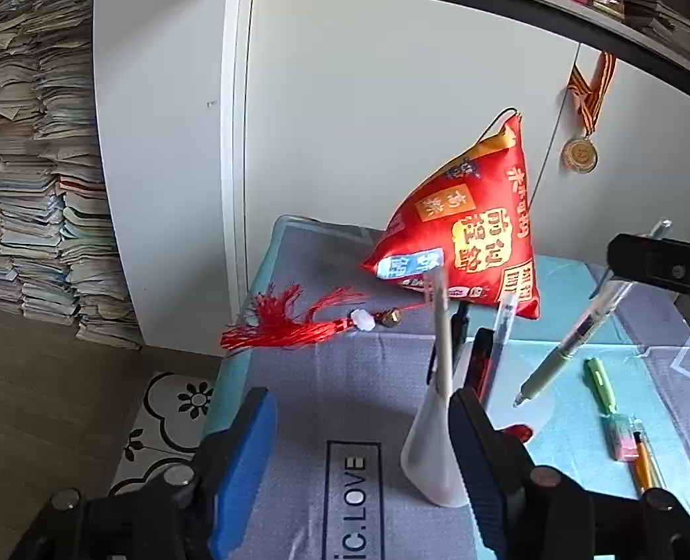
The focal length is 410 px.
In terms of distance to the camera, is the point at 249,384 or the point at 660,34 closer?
the point at 249,384

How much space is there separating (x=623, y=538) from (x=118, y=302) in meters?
1.040

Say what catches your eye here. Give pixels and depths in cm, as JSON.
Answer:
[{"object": "red pouch", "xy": [472, 246], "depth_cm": 34.5}]

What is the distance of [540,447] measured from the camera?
0.933 feet

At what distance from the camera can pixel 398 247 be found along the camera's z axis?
338 millimetres

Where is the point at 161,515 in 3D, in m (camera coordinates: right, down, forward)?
(-0.036, 0.045, 0.063)

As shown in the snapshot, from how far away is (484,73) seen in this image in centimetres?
55.9

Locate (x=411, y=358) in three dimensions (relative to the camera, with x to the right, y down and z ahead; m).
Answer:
(0.058, 0.069, 0.350)

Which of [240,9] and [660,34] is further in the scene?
[660,34]

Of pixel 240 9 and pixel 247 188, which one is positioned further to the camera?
pixel 247 188

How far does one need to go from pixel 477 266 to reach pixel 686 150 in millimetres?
666

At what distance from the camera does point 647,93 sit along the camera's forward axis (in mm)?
531

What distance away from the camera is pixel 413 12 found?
511 mm

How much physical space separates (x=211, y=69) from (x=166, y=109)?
98mm

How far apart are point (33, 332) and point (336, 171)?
3.259 feet

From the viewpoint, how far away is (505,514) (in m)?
0.067

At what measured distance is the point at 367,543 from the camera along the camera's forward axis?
21.7 cm

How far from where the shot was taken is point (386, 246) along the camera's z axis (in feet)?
1.121
